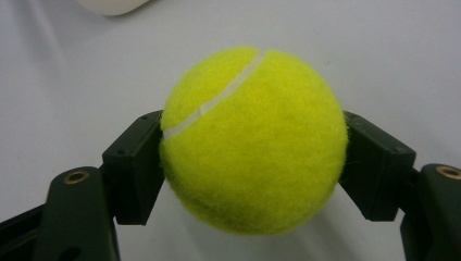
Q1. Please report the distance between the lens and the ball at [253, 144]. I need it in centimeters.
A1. Close to 6.8 cm.

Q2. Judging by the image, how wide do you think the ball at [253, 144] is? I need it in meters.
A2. roughly 0.061 m

